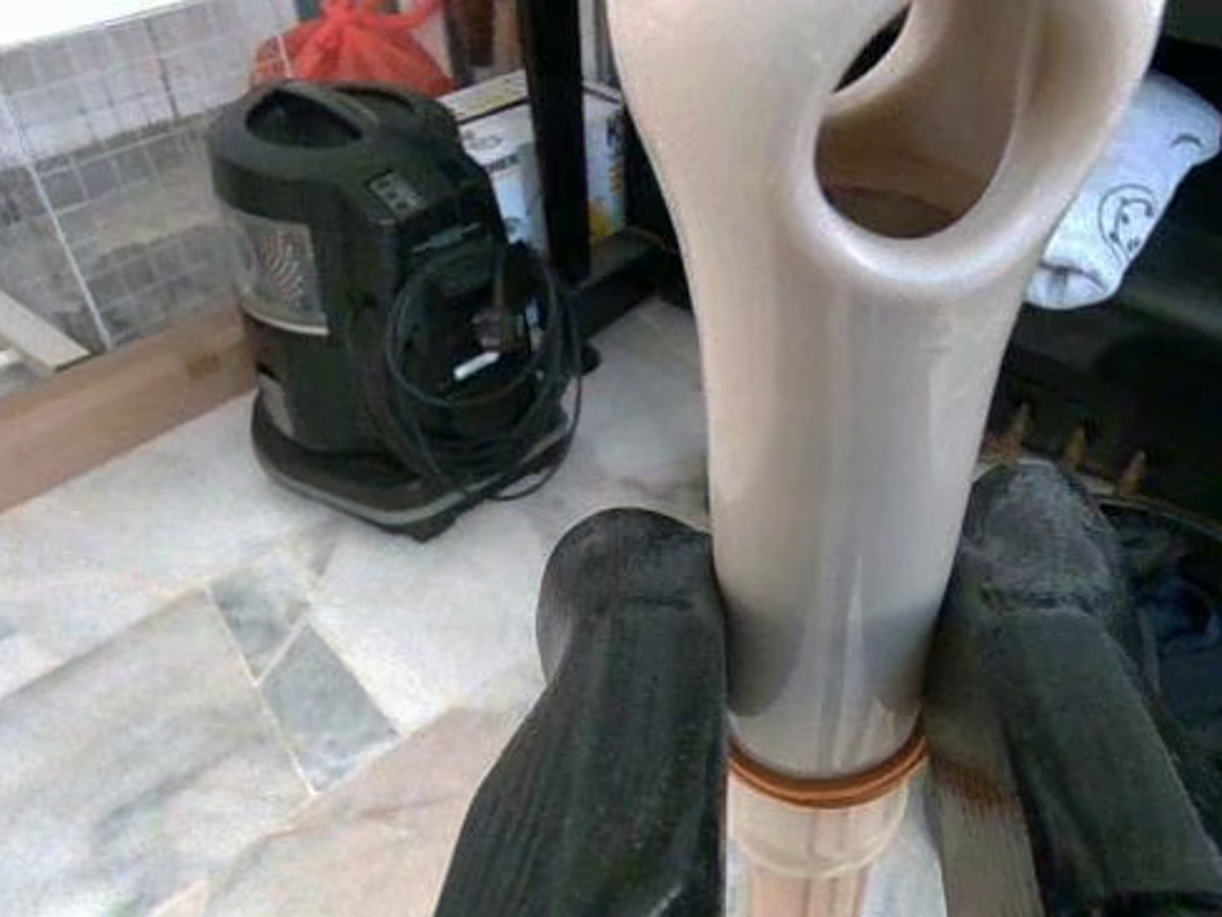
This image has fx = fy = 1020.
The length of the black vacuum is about 46 cm.
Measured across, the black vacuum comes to 32 cm.
